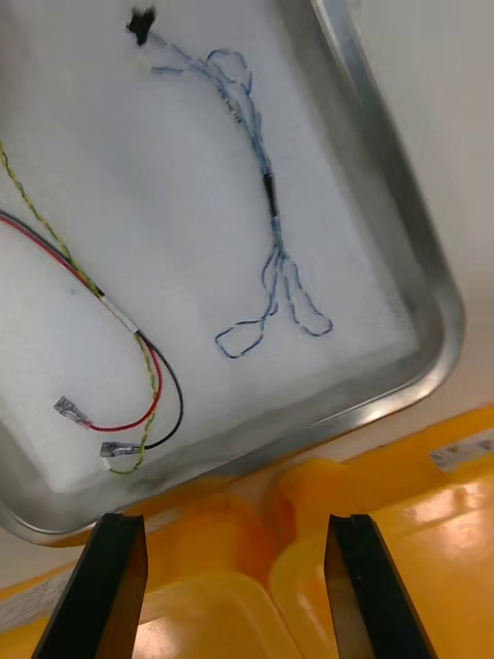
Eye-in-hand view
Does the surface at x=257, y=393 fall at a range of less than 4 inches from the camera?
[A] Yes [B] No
[B]

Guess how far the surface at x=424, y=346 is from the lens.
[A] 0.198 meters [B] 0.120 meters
[A]

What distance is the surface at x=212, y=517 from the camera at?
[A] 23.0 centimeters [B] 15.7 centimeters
[A]

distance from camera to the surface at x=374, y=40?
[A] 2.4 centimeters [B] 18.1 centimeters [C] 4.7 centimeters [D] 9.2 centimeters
[B]

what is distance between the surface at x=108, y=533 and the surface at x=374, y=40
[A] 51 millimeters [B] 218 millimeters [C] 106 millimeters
[B]

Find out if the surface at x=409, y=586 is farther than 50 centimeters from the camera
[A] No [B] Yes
[A]

